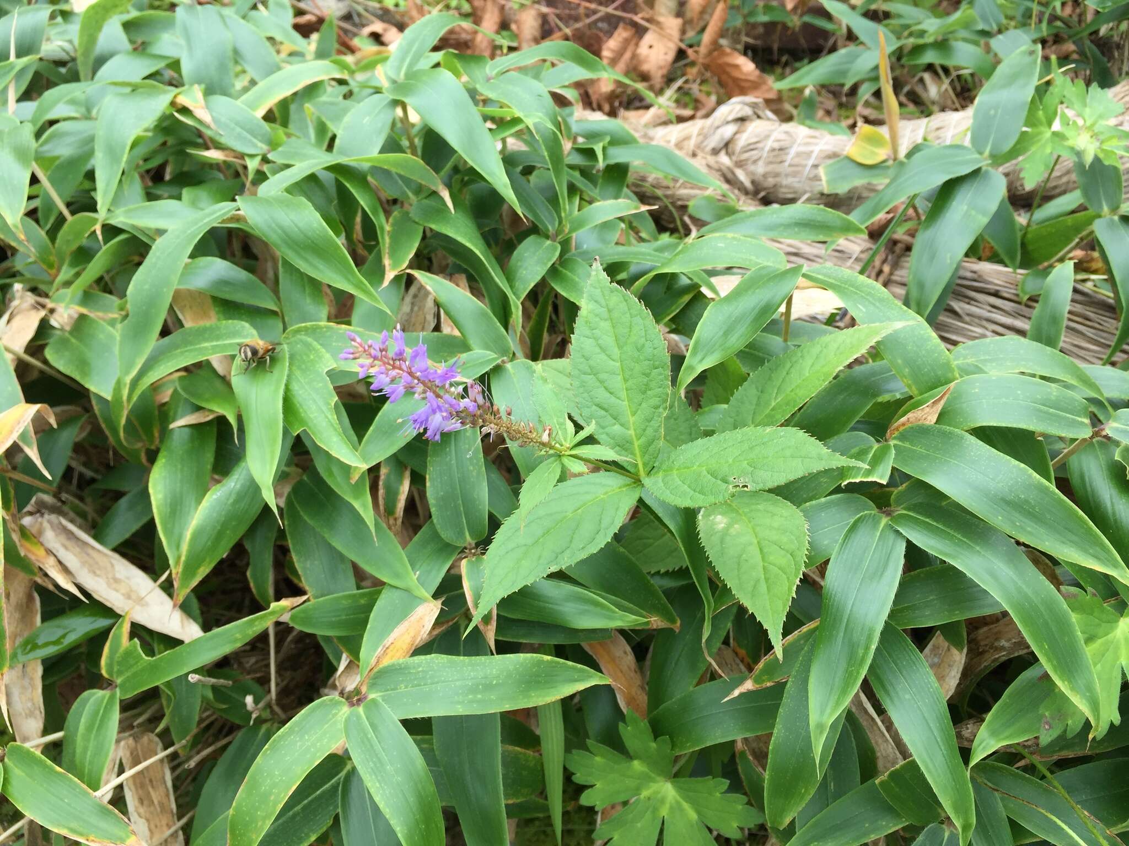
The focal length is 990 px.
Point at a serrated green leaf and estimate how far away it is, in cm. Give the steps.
Location: (620, 370)
Edge pixels: (597, 264), (640, 472)
Apparent span = sqrt((640 - 597)^2 + (472 - 264)^2) = 212 px
Actual span: about 9.7 cm
Depth = focal length * actual span / apparent span = 990 * 9.7 / 212 = 45.3 cm
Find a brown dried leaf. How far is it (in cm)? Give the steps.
Location: (109, 575)
Edge pixels: (24, 517), (198, 636)
Apparent span = sqrt((198 - 24)^2 + (636 - 517)^2) = 211 px
Actual span: about 12.9 cm
Depth = focal length * actual span / apparent span = 990 * 12.9 / 211 = 60.5 cm
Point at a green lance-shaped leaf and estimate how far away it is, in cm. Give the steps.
Location: (477, 683)
Edge pixels: (368, 689), (605, 678)
Apparent span = sqrt((605 - 368)^2 + (689 - 678)^2) = 237 px
Actual span: about 12.1 cm
Depth = focal length * actual span / apparent span = 990 * 12.1 / 237 = 50.5 cm
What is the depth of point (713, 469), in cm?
44.0
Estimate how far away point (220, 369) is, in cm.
59.5
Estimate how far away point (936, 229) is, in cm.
66.4
